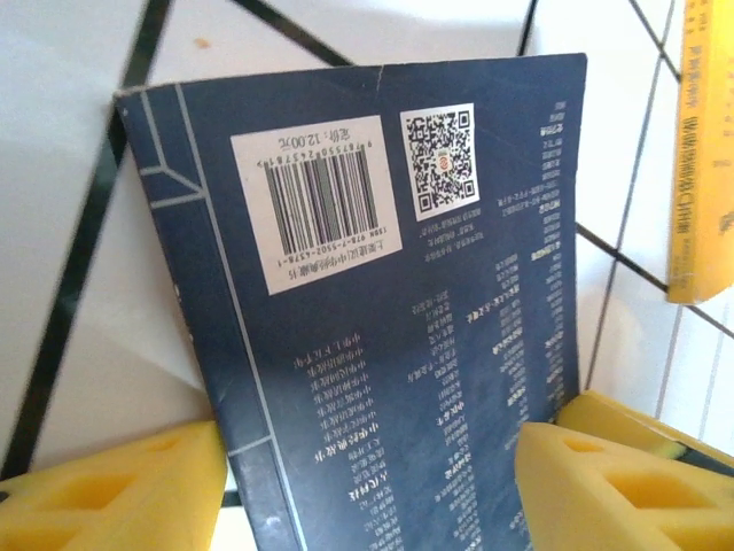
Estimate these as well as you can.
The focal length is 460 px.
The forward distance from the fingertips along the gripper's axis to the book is 2 cm.
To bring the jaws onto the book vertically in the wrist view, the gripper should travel 3 cm up.
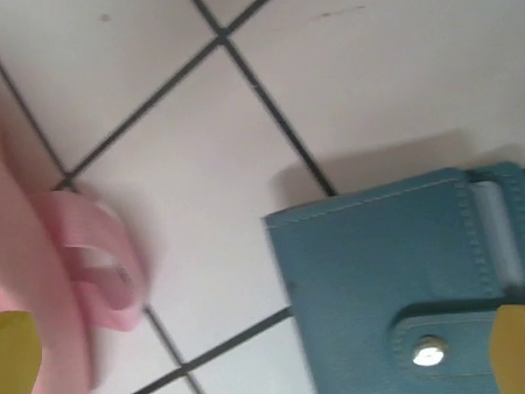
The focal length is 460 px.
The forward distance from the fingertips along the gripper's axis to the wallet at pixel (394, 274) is 4 cm.
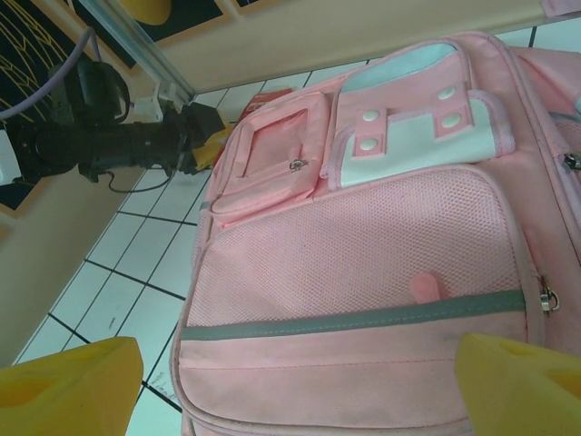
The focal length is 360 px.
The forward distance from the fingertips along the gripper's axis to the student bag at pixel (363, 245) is 12 cm.
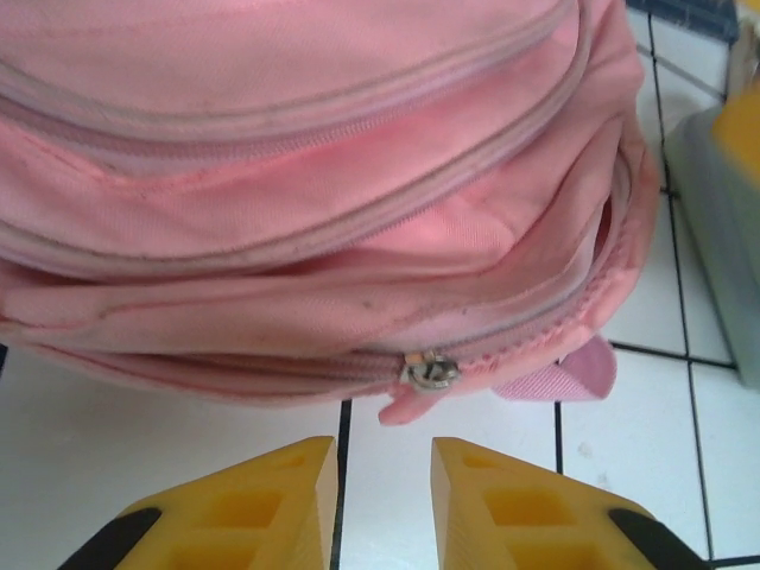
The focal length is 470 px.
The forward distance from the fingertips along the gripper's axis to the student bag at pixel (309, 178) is 5 cm.
